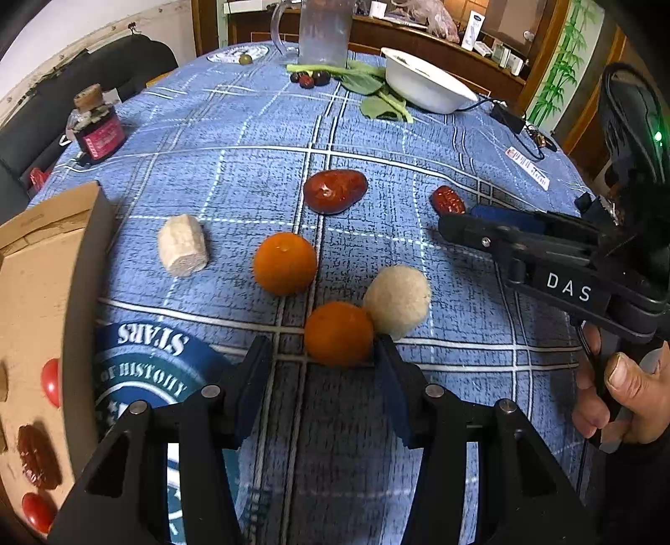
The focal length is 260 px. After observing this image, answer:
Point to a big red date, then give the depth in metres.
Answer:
(335, 191), 0.155 metres

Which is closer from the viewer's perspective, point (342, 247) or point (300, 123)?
point (342, 247)

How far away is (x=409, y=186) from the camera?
0.194m

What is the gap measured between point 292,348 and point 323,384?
2.4 cm

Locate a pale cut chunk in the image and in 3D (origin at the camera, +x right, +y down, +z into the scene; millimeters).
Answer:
(183, 245), at (-75, -15, 124)

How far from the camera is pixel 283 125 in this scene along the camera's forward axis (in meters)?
0.219

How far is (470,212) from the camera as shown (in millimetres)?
185

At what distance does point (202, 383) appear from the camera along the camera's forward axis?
0.113 meters

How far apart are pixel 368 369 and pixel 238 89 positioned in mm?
355

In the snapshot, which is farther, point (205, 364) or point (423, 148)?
point (423, 148)

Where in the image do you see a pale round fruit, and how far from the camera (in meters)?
[397,300], 0.114 meters

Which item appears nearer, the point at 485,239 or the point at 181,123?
the point at 485,239

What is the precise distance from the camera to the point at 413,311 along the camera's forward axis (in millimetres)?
113

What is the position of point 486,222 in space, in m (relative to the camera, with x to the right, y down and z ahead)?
(0.088, -0.028, 0.117)

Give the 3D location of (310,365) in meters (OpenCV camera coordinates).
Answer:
(-0.006, 0.046, 0.125)

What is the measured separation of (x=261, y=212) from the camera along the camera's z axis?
0.169m

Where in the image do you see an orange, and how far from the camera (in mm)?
(338,333), 107 mm

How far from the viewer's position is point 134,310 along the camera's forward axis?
126 mm

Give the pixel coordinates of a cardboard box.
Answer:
(38, 260)

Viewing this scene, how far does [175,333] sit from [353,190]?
140 mm

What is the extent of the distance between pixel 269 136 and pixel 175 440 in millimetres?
232

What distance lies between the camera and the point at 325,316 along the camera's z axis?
0.112m
